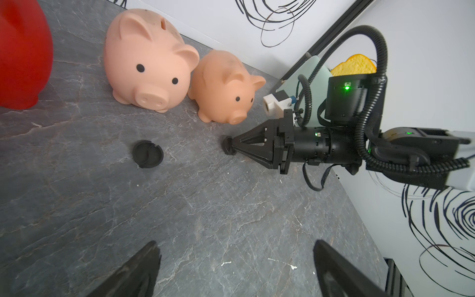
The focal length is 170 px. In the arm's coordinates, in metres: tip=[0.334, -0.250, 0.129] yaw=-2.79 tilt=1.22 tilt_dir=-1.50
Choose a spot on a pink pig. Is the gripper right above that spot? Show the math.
Pink pig: at (151, 62)
Spot straight below the gripper: (164, 263)
Gap right in the picture ≈ -0.084 m
Gap up in the picture ≈ 0.160 m
Picture right, in the arm's axes = (cos(yaw), sin(yaw)) = (cos(-2.79), sin(-2.79)) = (-0.939, -0.344)
Picture up, in the arm's axes = (-sin(yaw), cos(yaw)) = (0.344, -0.939)
Move = gap right * picture right + gap up * picture up = -0.084 * (-0.939, -0.344) + 0.160 * (0.344, -0.939) = (0.134, -0.121) m
Goal = tip + move = (0.334, -0.250) + (0.134, -0.121) = (0.468, -0.371) m
Distance to move = sqrt(0.134^2 + (-0.121)^2) = 0.181 m
Lined up (within 0.02 m)? 0.181 >= 0.02, so no
